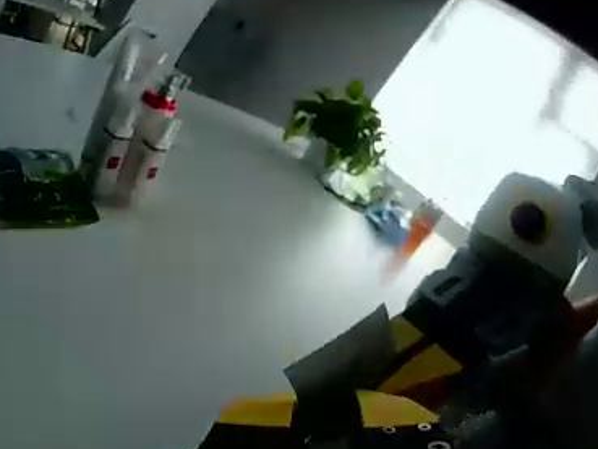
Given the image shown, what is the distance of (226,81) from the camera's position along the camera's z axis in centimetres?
313.7

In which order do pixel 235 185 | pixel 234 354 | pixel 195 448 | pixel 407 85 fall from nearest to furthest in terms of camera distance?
1. pixel 195 448
2. pixel 234 354
3. pixel 235 185
4. pixel 407 85

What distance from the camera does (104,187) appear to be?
341 mm

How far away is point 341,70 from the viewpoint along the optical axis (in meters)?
2.677

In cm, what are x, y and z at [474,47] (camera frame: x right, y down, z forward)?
(135.2, -142.9, 221.6)

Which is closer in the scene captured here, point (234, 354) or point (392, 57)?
point (234, 354)

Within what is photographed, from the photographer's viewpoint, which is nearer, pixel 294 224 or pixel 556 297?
pixel 556 297

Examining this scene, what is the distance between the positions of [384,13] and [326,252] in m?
2.718

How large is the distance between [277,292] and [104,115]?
0.292 m

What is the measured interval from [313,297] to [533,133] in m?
2.442

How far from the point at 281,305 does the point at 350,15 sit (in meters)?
2.989

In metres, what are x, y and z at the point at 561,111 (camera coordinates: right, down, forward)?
(1.928, -0.881, 1.911)

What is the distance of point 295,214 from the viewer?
2.375 ft

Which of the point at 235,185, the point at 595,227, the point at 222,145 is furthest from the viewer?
the point at 222,145

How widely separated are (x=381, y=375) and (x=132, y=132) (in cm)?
33.6

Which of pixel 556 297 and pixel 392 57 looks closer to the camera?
pixel 556 297

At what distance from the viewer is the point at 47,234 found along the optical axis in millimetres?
257

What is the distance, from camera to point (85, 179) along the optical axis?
33.9 centimetres

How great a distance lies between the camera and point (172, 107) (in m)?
0.369

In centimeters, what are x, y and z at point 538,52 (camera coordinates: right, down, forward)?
(182.7, -138.1, 195.3)

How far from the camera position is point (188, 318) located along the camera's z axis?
0.956 feet

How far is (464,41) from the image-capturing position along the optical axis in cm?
224.9

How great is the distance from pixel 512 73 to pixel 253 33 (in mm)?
2383
